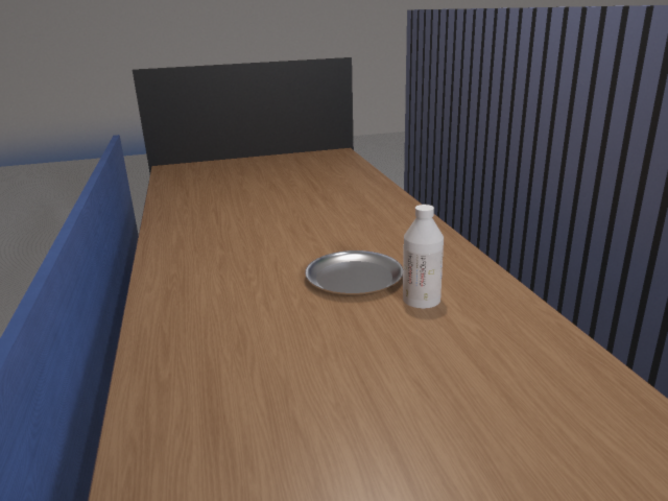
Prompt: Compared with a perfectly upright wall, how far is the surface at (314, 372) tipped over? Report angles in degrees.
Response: 90

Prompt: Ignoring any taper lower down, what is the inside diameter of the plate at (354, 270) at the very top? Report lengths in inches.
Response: 7

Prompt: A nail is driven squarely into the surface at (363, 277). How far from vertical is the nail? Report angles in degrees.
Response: 0

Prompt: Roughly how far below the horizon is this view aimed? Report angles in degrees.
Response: 24

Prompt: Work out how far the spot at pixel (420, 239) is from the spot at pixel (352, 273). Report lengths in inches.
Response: 8

